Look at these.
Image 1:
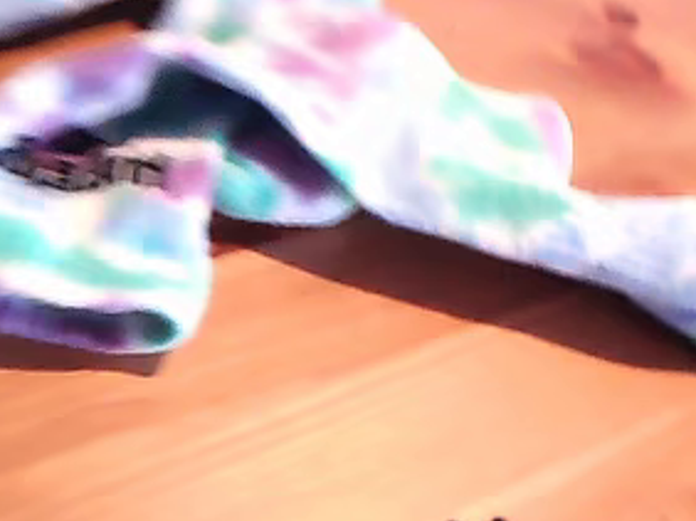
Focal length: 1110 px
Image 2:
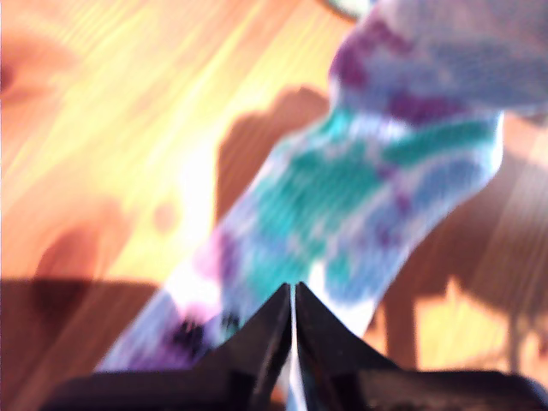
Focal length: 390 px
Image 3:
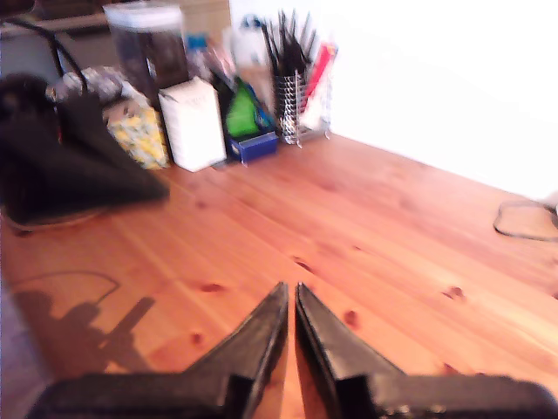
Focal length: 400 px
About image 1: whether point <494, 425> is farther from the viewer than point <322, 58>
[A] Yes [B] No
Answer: [B]
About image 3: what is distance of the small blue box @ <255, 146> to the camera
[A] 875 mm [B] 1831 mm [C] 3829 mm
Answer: [A]
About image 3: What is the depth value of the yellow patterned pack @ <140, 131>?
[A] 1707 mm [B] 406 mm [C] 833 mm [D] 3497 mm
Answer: [C]
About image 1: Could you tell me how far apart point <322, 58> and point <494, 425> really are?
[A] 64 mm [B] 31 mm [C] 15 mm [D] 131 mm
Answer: [D]
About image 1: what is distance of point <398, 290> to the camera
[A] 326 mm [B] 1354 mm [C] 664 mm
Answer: [A]
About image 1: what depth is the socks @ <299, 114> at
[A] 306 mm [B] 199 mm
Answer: [A]
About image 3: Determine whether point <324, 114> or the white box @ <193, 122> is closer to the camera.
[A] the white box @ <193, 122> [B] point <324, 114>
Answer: [A]
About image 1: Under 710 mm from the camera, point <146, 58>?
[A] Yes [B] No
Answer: [A]
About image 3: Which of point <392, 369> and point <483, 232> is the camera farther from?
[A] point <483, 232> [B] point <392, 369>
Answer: [A]
